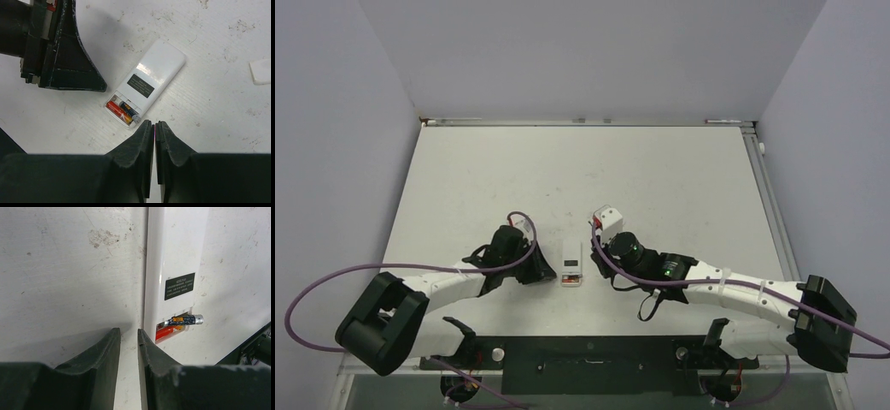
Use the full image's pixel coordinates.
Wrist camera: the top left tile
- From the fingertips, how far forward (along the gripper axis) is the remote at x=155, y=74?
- 11.1 cm
